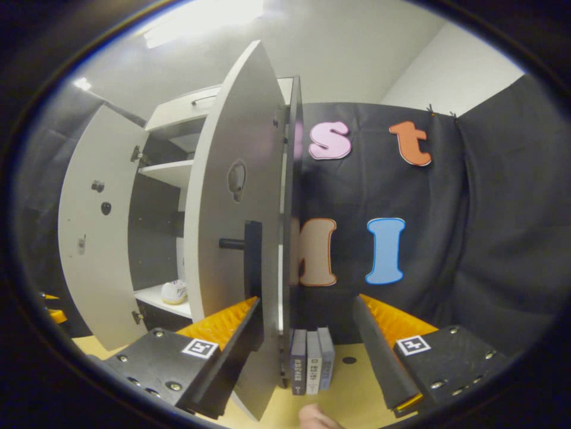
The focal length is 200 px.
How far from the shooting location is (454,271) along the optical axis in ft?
1.895

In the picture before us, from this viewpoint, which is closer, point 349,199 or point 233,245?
point 233,245

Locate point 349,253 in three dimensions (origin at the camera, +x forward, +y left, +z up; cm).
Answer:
(71.8, -25.4, -17.7)

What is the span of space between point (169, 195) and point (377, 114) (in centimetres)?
104.3

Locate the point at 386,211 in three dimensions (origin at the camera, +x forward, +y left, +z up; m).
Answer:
(0.692, -0.407, 0.014)

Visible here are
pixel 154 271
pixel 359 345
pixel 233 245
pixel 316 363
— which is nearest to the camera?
pixel 233 245

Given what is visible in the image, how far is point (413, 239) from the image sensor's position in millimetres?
650

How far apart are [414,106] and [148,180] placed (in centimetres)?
176.1

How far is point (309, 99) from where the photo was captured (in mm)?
1800

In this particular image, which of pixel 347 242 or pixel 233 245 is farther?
pixel 347 242

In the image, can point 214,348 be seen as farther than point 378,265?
No

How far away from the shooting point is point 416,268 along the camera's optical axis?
631mm

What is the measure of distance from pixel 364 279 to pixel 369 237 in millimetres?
198

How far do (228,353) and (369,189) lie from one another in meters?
0.777

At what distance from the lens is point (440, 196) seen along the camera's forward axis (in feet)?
2.039

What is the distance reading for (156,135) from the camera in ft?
1.667

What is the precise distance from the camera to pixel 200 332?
0.085 metres

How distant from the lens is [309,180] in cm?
78.9

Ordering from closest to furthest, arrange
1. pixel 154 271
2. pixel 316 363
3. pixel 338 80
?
pixel 316 363 < pixel 154 271 < pixel 338 80

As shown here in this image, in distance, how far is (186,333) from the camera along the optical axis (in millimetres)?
80

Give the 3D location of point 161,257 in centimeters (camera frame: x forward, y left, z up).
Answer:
(61.7, 49.2, -18.4)

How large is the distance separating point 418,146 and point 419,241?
0.490 m

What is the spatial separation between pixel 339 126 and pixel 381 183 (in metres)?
0.371
